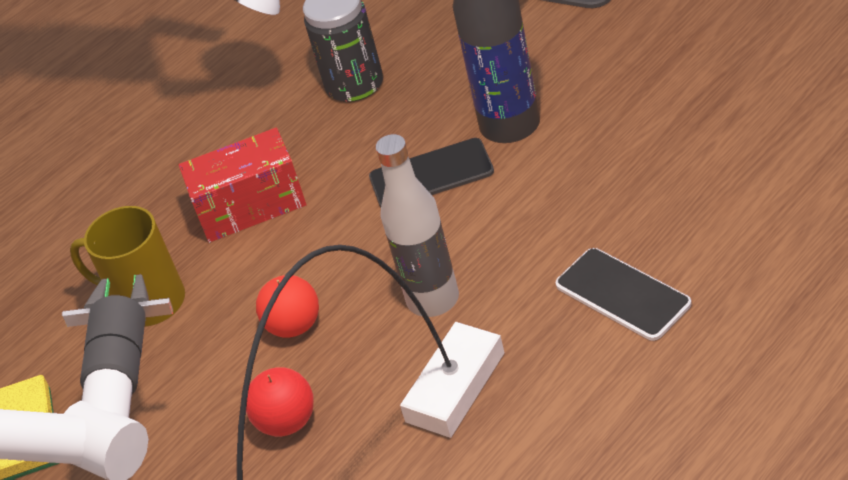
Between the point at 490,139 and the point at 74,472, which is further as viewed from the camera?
the point at 490,139

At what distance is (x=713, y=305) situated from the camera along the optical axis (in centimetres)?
164.6

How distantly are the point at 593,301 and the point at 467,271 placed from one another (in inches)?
6.17

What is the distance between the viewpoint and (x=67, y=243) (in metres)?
1.91

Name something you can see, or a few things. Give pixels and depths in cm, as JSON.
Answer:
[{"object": "jar", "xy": [343, 48], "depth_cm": 192.6}, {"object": "mug", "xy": [143, 260], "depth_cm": 171.9}]

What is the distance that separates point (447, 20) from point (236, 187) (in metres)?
0.42

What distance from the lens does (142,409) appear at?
1696 millimetres

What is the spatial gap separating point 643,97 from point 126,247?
0.64 m

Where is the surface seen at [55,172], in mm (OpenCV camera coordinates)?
(-475, -87, 2008)

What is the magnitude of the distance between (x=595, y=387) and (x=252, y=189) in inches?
19.27

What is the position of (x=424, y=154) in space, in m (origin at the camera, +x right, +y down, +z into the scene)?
(0.001, -0.103, 1.885)

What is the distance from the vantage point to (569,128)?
1.88m

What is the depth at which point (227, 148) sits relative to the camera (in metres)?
1.86

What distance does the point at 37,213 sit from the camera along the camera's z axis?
1958 mm

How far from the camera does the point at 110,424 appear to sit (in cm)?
142.3

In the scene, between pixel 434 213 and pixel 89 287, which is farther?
pixel 89 287

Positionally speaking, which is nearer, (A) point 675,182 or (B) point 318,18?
(A) point 675,182

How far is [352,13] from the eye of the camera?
1.91 meters
